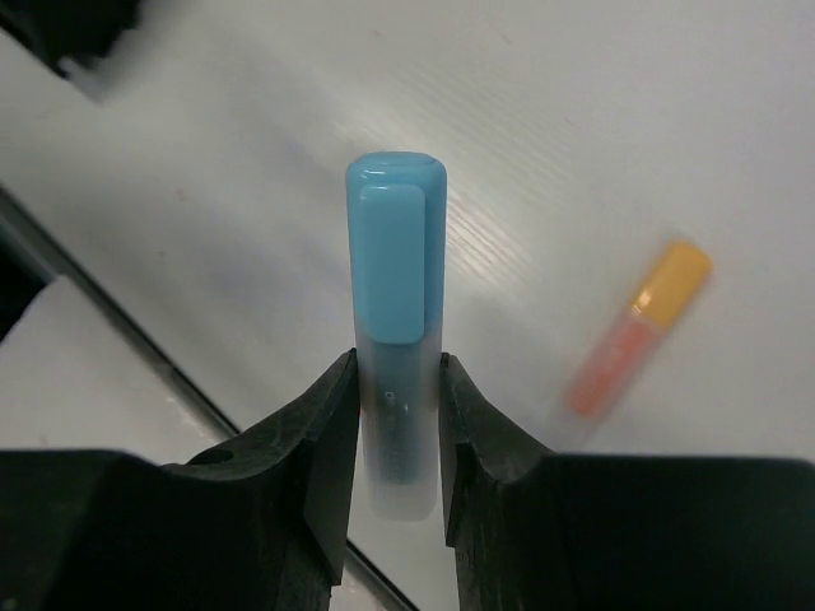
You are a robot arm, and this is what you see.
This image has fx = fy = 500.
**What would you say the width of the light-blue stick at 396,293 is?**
2.1 centimeters.

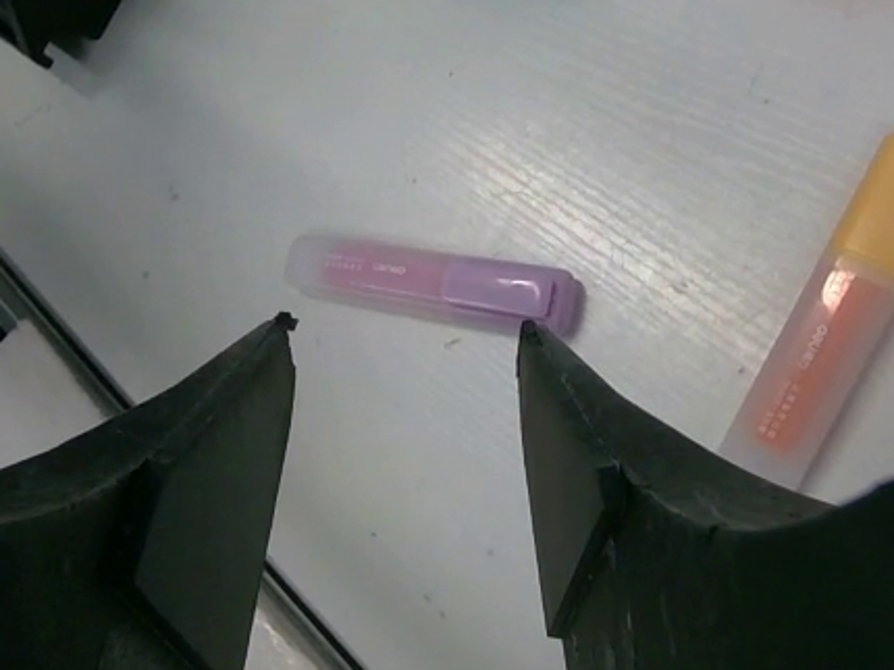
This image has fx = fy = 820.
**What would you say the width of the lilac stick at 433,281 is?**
2.6 centimeters.

